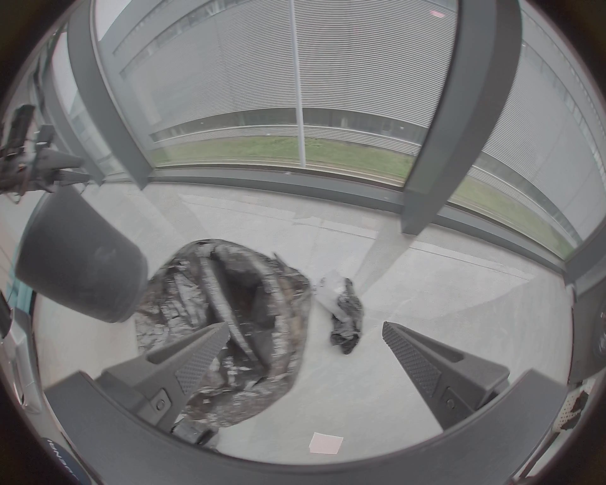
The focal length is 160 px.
I'd like the distance from the camera to the spot at pixel (335, 271). No need to be exact.

17in

The spot at pixel (431, 351) is how far from the camera? No need to be exact.

2in

From the camera's point of view, is the spot at pixel (409, 358) more than 5in away? Reply YES or NO.

NO

